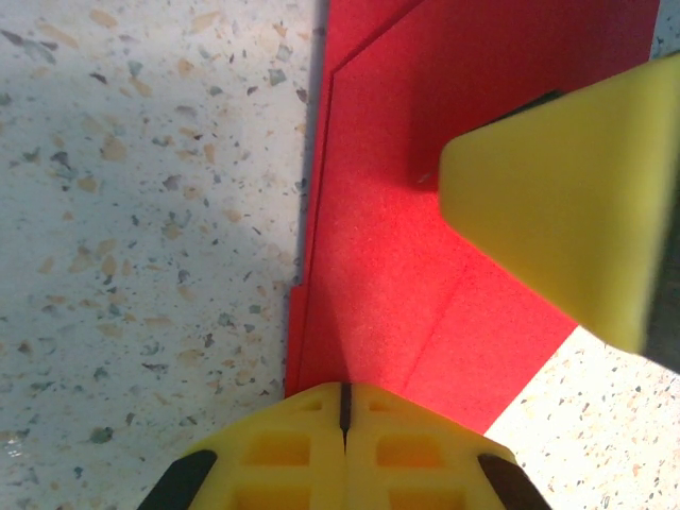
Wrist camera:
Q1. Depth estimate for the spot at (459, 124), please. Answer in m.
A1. approximately 0.090 m

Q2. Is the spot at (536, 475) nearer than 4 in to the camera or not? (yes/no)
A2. no

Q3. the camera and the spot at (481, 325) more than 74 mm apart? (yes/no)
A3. yes

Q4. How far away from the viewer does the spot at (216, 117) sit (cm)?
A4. approximately 7.3 cm

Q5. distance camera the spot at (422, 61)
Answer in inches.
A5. approximately 3.3 in

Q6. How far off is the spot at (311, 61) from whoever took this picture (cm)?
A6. approximately 7.7 cm

